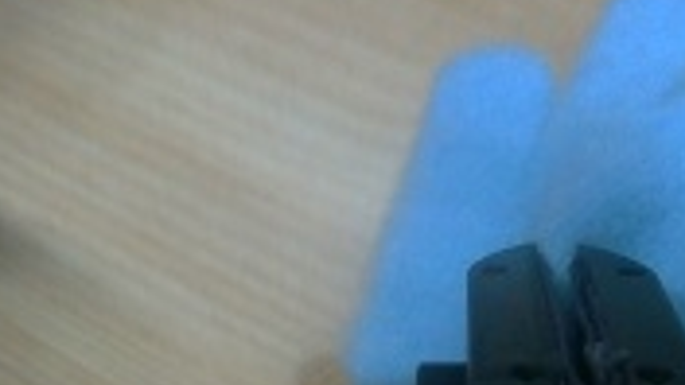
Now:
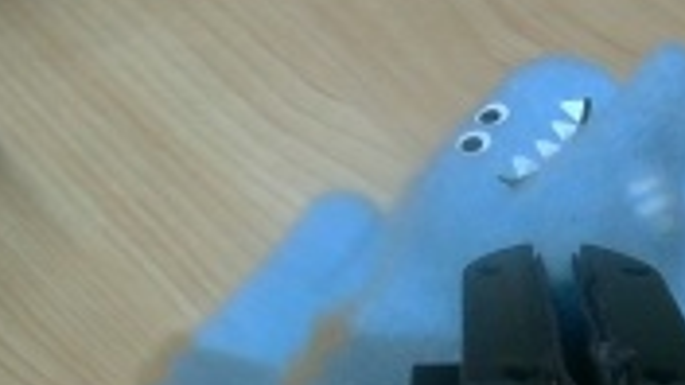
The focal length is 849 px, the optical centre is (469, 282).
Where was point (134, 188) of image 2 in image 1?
[229, 252]
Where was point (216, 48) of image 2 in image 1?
[262, 44]
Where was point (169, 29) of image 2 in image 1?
[194, 37]
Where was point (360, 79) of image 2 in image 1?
[459, 32]
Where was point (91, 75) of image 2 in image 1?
[118, 122]
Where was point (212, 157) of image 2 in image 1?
[312, 183]
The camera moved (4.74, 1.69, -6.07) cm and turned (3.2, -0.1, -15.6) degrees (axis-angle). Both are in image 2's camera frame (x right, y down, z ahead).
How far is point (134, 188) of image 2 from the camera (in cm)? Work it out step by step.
In image 1: (229, 252)
Lens distortion: small
Corrected for the turn = (229, 252) rotated by (-3.2, 0.1, 15.6) degrees = (242, 236)
Shift in x = 242 − 134 = 108 px
Pixels from centre = 242 − 469 = -227 px
Depth = (focal length × move right − pixels from centre × move ahead) ÷ shift = (849 × 4.74 − (-227) × (-6.07)) ÷ 108 = (4024.26 − 1377.89) ÷ 108 = 2646.37 ÷ 108 = 24.5 cm
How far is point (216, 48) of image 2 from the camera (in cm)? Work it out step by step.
In image 1: (262, 44)
Lens distortion: small
Corrected for the turn = (262, 44) rotated by (-3.2, 0.1, 15.6) degrees = (331, 48)
Shift in x = 331 − 216 = 115 px
Pixels from centre = 331 − 469 = -138 px
Depth = (focal length × move right − pixels from centre × move ahead) ÷ shift = (849 × 4.74 − (-138) × (-6.07)) ÷ 115 = (4024.26 − 837.66) ÷ 115 = 3186.6 ÷ 115 = 27.7 cm
